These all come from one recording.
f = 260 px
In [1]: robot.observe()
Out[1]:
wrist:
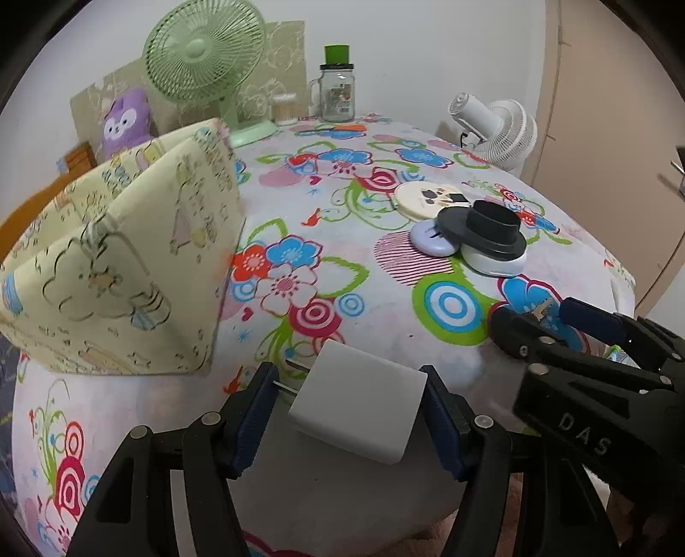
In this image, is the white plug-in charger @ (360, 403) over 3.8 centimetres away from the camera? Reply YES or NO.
YES

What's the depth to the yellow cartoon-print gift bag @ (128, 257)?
6.4 centimetres

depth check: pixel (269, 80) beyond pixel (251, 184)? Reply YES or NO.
YES

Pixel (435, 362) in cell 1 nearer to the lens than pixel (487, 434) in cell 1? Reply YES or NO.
NO

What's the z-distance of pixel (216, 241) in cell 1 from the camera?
14.4 centimetres

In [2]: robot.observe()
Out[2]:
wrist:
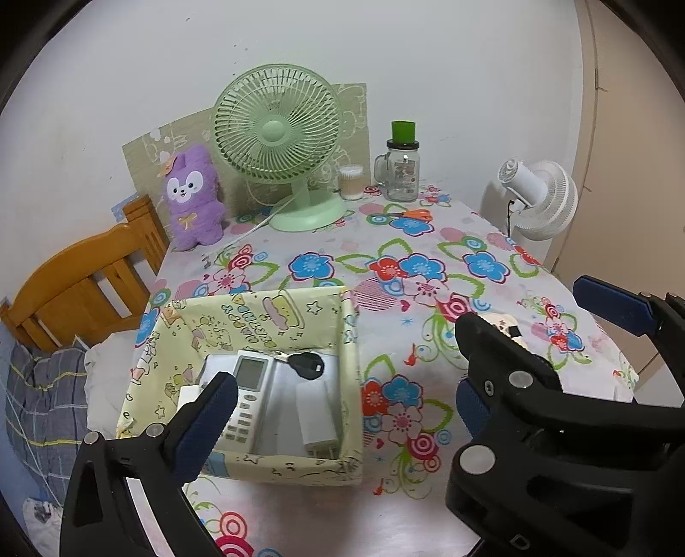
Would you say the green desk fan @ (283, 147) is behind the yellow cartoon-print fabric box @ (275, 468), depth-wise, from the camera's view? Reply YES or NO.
YES

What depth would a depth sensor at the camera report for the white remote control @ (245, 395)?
23.3 centimetres

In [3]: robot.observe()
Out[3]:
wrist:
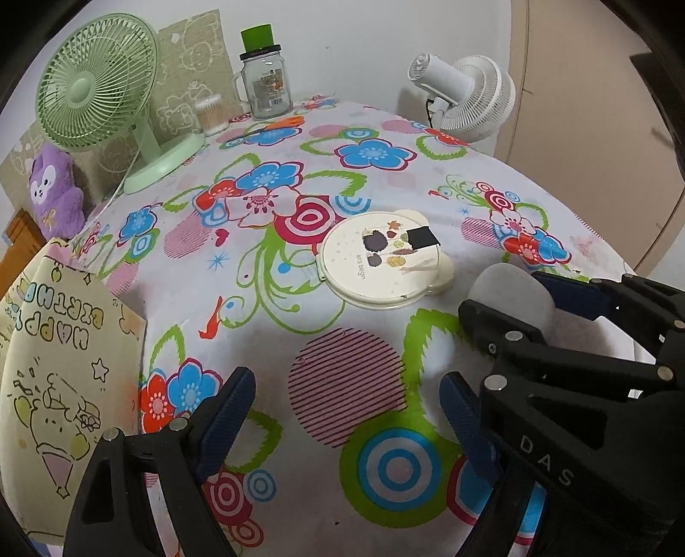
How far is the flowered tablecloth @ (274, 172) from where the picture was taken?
24.1 centimetres

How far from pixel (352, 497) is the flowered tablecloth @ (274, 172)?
27.4 centimetres

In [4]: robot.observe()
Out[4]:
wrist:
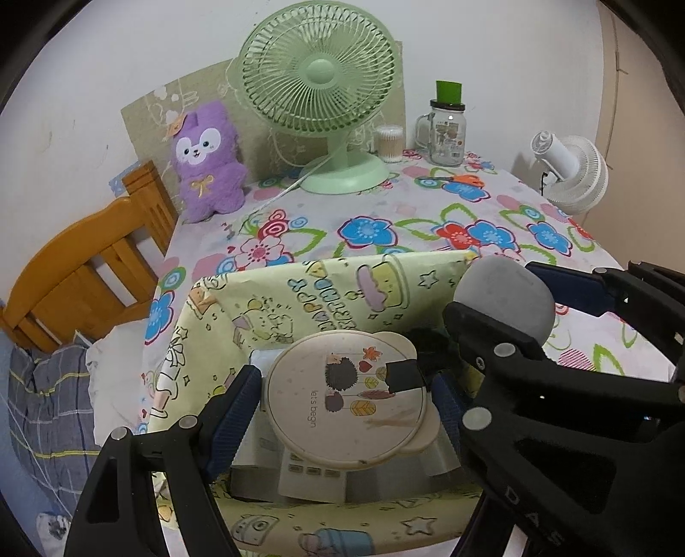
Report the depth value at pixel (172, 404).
11.6 centimetres

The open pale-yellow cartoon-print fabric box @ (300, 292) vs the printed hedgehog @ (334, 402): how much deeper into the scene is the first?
6.3 centimetres

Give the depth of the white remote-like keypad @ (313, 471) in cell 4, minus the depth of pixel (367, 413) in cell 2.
-10.1 centimetres

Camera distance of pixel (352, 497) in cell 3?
9.1 centimetres

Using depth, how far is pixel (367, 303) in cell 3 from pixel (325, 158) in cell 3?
18.3 centimetres

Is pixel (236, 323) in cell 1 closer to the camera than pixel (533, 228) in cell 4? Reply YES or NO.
YES

